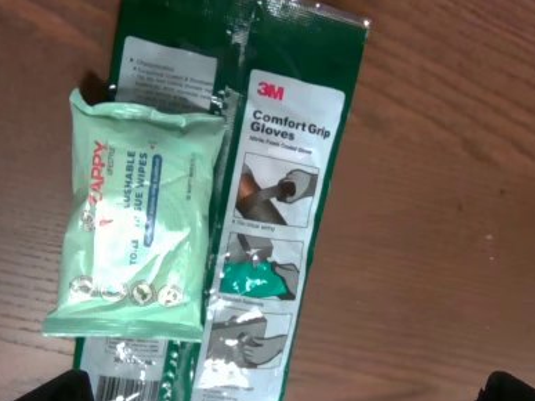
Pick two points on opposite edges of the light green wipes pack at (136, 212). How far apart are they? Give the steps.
Physical size: about 12.4 cm
Edges: (122, 335), (149, 108)
Size in pixels = sqrt((149 - 122)^2 + (335 - 108)^2) = 229 px
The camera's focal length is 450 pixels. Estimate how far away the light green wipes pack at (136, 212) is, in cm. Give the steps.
Distance = focal length * physical size / size in pixels = 450 * 12.4 / 229 = 24.4 cm
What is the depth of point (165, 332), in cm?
25.7
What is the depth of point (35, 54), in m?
0.232
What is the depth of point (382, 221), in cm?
31.2
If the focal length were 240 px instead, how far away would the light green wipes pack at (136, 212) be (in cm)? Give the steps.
Distance = focal length * physical size / size in pixels = 240 * 12.4 / 229 = 13.0 cm
